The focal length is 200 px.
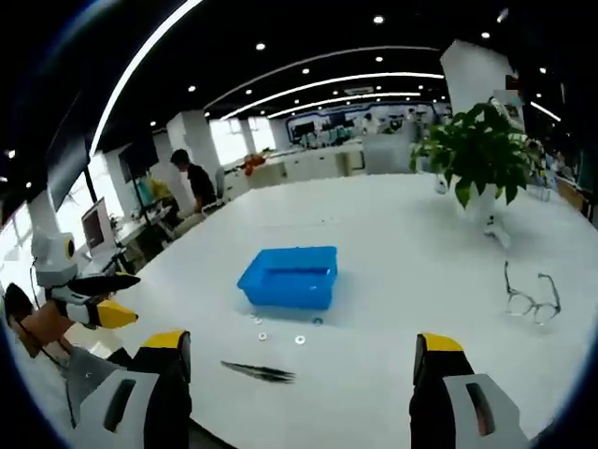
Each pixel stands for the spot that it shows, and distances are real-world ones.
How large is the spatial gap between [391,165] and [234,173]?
2646 millimetres

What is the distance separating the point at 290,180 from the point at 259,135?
3821mm

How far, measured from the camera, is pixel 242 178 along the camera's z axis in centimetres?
317.0

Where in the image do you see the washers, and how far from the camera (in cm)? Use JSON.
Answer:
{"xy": [297, 340], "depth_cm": 27.1}

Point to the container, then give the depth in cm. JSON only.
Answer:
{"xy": [290, 277], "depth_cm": 40.7}

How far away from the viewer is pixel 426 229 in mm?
445

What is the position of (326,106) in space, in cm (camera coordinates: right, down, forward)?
(75.4, -401.0, 498.8)

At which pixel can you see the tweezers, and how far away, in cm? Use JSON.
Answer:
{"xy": [259, 370], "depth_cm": 23.3}

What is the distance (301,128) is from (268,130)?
131.9 cm

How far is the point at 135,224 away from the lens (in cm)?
171.5

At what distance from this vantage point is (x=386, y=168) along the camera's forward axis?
147.1 cm

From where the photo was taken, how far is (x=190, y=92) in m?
2.54

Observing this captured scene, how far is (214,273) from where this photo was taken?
0.48m

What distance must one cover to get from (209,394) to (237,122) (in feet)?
22.10

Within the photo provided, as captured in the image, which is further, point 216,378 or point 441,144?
point 441,144

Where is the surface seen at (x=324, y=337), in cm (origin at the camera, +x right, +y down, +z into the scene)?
(3.4, 14.7, 26.8)

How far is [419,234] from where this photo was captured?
436mm

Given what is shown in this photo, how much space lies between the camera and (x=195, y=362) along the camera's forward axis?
0.25 metres

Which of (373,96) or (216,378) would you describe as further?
(373,96)

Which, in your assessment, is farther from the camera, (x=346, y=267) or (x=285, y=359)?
(x=346, y=267)
